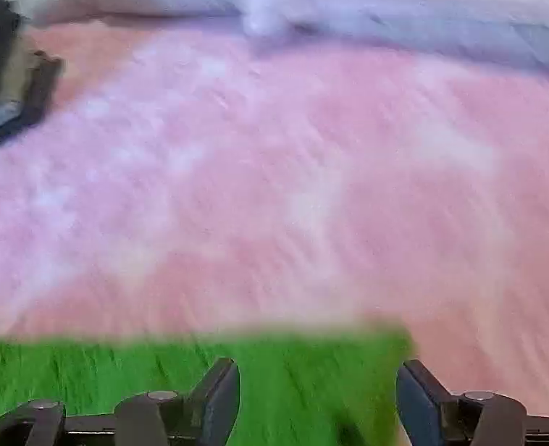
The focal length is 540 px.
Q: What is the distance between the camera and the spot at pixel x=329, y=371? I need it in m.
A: Somewhere near 0.255 meters.
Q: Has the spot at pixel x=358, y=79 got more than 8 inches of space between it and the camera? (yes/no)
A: Yes.
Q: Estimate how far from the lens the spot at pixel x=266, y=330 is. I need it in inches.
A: Estimated at 11.4 inches.
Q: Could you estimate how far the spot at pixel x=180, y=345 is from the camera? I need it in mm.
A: Maybe 289 millimeters.
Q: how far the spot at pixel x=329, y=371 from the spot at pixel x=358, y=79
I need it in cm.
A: Around 32.1 centimeters, point to point.
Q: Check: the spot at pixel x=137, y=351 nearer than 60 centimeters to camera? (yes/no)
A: Yes.
